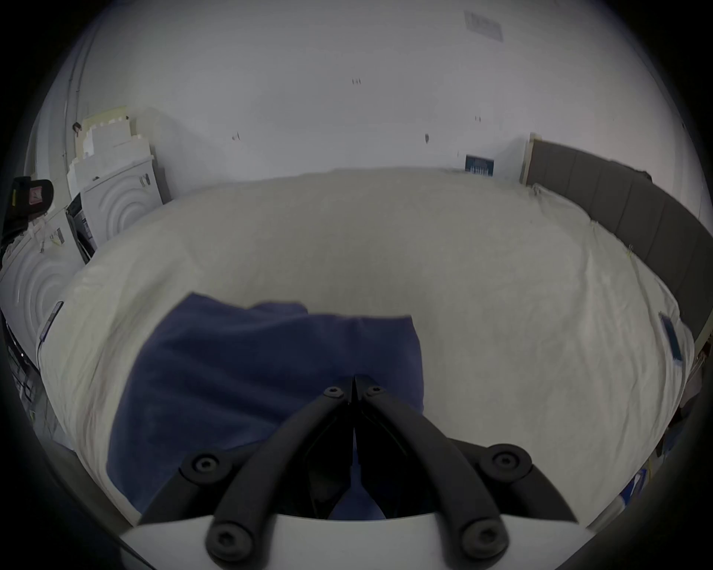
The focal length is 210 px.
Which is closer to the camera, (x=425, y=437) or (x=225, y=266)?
(x=425, y=437)

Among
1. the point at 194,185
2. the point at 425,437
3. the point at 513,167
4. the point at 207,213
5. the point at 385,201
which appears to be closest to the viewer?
the point at 425,437

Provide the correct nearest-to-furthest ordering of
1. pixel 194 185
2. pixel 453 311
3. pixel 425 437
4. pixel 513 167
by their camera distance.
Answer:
pixel 425 437
pixel 453 311
pixel 513 167
pixel 194 185

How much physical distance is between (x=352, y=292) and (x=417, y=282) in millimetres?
78

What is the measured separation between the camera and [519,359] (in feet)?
0.509

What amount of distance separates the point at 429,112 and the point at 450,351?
1098mm

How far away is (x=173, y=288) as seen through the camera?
0.787 feet

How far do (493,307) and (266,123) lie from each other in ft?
3.915

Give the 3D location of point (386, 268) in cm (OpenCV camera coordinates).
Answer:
(3.7, -2.1, 26.2)

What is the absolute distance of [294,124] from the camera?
31.81 inches

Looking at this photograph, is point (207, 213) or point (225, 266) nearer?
point (225, 266)

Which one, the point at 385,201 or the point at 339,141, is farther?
the point at 339,141

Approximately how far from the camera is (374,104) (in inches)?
29.37

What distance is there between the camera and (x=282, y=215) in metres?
0.414

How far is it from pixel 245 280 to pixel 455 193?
57.3cm

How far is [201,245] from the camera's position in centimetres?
33.5

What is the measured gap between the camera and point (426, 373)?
0.516 ft

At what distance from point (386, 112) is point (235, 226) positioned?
0.881 meters

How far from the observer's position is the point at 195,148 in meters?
0.823

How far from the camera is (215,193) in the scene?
0.746 m

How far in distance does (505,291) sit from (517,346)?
86 mm

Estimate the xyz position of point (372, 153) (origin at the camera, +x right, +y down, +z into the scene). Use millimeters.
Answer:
(76, -651, 906)

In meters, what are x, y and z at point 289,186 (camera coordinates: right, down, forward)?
(-0.229, -0.338, 0.650)
